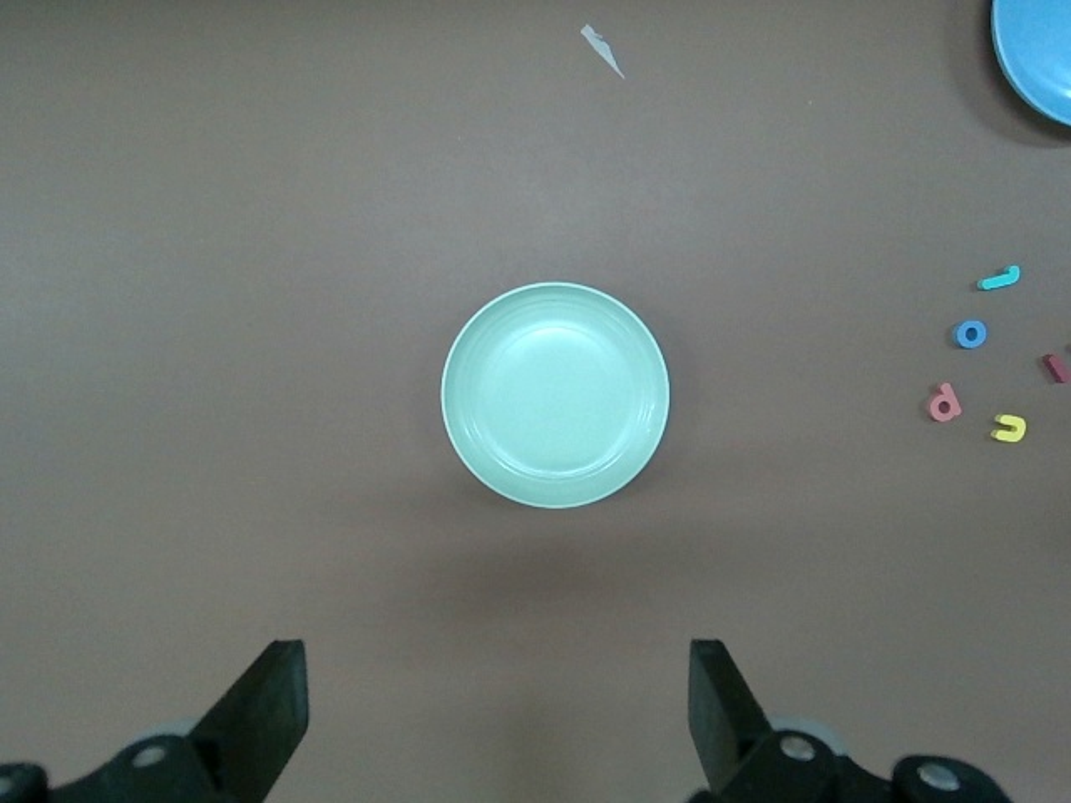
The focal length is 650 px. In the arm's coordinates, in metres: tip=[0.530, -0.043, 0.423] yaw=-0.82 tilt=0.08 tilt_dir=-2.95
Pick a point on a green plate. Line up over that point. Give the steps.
Green plate: pixel (556, 380)
Where the gripper would land: (550, 402)
Offset right in the image ~ 0.006 m
Offset up in the image ~ 0.019 m
Image right, in the arm's axes = (cos(yaw), sin(yaw)) = (cos(-0.82), sin(-0.82)) = (0.682, -0.731)
Image up, in the arm's axes = (-sin(yaw), cos(yaw)) = (0.731, 0.682)
Move = offset right * image right + offset up * image up = 0.006 * (0.682, -0.731) + 0.019 * (0.731, 0.682) = (0.018, 0.009) m
Goal = tip + move = (0.530, -0.043) + (0.018, 0.009) = (0.548, -0.034) m
Distance to move = sqrt(0.018**2 + 0.009**2) = 0.02012 m
Already lined up (within 0.02 m)? 0.02012 >= 0.02, so no
